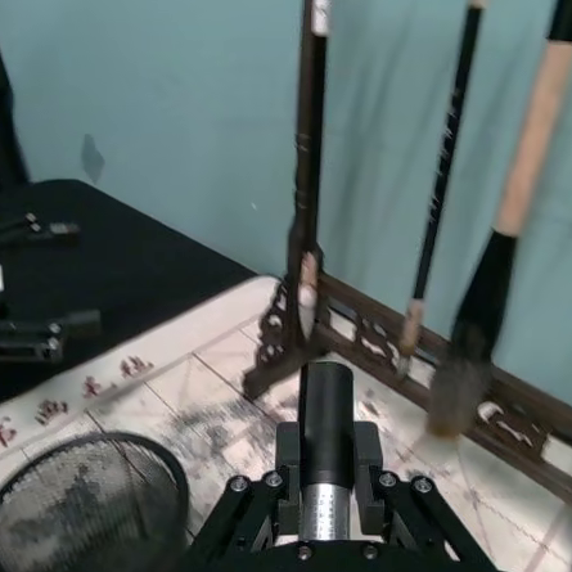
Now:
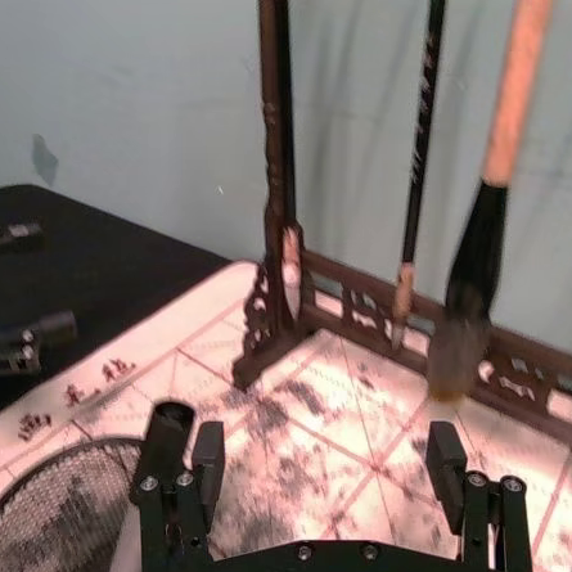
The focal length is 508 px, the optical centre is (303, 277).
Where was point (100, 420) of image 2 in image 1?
[113, 414]
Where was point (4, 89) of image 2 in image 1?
[62, 89]
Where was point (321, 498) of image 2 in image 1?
hidden
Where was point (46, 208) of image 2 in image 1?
[88, 205]
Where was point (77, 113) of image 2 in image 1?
[126, 119]
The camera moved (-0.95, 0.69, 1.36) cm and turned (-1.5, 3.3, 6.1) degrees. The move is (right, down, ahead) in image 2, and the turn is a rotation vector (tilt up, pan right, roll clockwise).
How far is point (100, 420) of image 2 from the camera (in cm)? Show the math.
In image 1: (113, 414)
Lens distortion: small
Without the rotation = (113, 414) rotated by (1.5, -3.3, -6.1) degrees = (96, 424)
Parallax in x = 96 - 100 = -4 px, too small to triangulate
Depth ≈ 37.6 cm
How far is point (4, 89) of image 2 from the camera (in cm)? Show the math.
In image 1: (62, 89)
Lens distortion: small
Without the rotation = (62, 89) rotated by (1.5, -3.3, -6.1) degrees = (2, 97)
Parallax in y = 97 - 89 = 8 px, too small to triangulate
Depth ≈ 66.5 cm
